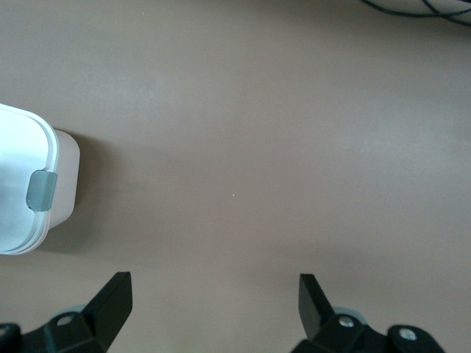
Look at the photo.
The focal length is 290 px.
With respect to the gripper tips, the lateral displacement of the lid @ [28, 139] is 32 centimetres left.
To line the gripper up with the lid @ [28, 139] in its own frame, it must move 9 centimetres up.
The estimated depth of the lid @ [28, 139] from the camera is 45 centimetres.
